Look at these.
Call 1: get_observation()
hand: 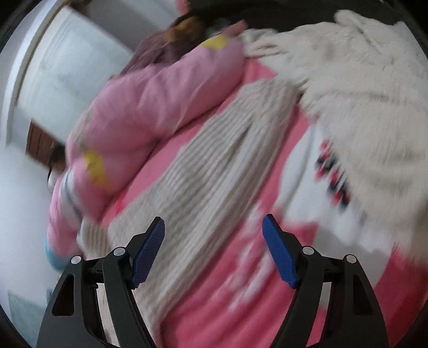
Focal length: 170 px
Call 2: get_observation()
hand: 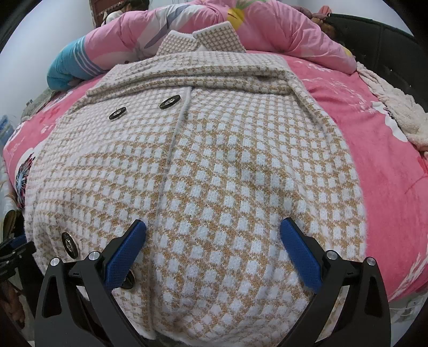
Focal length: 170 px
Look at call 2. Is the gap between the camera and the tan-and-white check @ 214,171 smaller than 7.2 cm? No.
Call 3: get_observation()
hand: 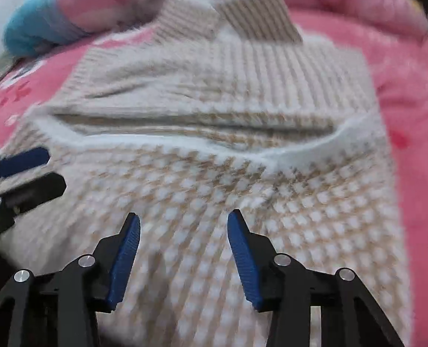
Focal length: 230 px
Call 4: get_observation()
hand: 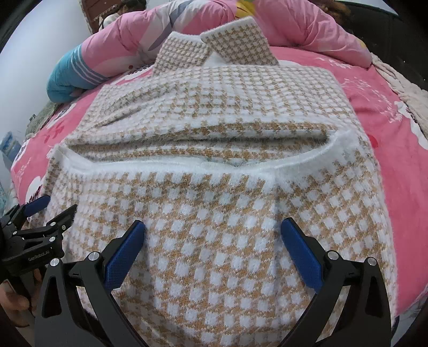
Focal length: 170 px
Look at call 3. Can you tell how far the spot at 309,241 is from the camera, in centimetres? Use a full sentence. The estimated depth of the spot at 309,241 from the camera is 12.0 cm.
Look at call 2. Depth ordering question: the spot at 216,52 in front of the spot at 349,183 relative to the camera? No.
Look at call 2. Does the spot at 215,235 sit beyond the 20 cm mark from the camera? No.
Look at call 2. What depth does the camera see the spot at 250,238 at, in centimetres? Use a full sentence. The z-distance from the camera to the spot at 250,238 is 9.6 cm.
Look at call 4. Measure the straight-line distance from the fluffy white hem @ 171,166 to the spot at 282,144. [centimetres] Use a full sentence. A straight line from the fluffy white hem @ 171,166 to the spot at 282,144 would be 8.3 cm long.
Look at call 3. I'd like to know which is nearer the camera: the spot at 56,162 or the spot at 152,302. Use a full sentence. Looking at the spot at 56,162 and the spot at 152,302, what sits nearer the lens is the spot at 152,302.
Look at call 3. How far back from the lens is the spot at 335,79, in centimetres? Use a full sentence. The range from the camera to the spot at 335,79 is 18.4 cm.
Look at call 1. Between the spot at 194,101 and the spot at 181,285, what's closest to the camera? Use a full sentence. Between the spot at 194,101 and the spot at 181,285, the one that comes first in depth is the spot at 181,285.
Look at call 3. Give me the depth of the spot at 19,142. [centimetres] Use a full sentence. From the lens, the spot at 19,142 is about 20.9 cm away.
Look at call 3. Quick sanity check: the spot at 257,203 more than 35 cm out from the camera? No.
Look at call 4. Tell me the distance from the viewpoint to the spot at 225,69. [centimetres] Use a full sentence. The spot at 225,69 sits 19.1 cm from the camera.
